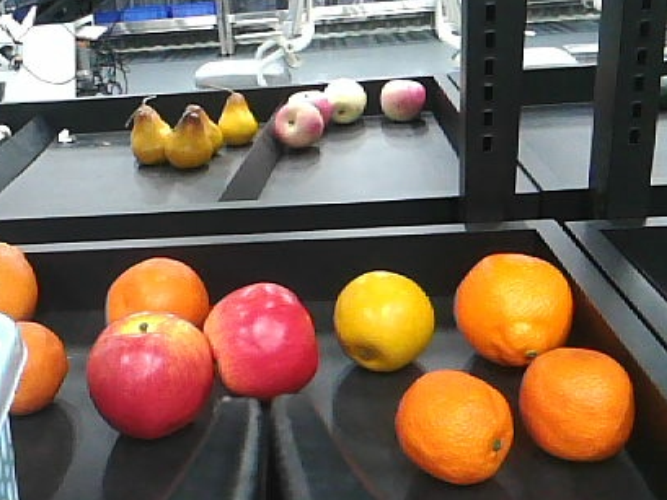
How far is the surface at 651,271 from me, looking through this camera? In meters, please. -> 0.807 m
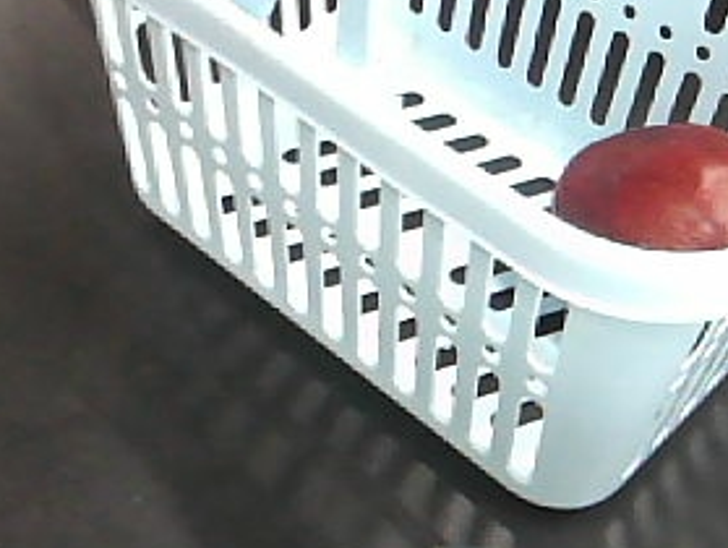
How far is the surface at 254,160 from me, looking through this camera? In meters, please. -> 0.402 m
